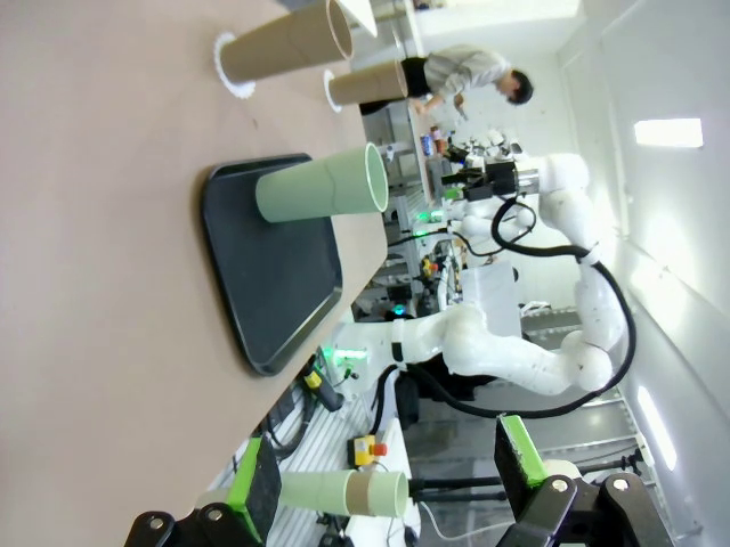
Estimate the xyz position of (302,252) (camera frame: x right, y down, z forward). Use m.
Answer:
(-0.096, -0.045, 0.639)

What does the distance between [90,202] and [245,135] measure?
277 millimetres

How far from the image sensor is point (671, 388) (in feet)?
8.82

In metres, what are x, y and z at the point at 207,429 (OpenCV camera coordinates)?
(-0.160, 0.150, 0.384)

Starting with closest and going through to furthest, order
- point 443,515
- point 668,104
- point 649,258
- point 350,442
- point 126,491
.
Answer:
point 126,491, point 350,442, point 668,104, point 649,258, point 443,515

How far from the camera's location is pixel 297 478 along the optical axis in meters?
0.70

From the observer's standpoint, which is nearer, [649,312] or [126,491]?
[126,491]

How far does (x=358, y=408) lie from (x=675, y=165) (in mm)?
2906

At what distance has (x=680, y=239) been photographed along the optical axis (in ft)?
8.17

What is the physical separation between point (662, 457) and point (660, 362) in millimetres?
837

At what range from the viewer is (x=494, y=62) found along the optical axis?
2175mm

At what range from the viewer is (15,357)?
0.20 m

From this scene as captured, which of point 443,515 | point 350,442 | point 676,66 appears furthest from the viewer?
point 443,515

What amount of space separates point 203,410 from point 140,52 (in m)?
0.37

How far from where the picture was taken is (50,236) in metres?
0.24

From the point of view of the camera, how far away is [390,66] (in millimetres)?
789

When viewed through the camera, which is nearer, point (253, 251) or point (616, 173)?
point (253, 251)

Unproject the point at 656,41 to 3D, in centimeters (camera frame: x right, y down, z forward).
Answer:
(218.3, -179.6, 216.3)

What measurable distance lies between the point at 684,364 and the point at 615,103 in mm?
2397

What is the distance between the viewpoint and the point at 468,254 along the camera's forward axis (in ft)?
9.30

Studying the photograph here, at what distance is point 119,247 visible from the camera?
309 millimetres

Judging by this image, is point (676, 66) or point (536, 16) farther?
point (536, 16)

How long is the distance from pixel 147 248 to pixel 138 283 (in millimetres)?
34
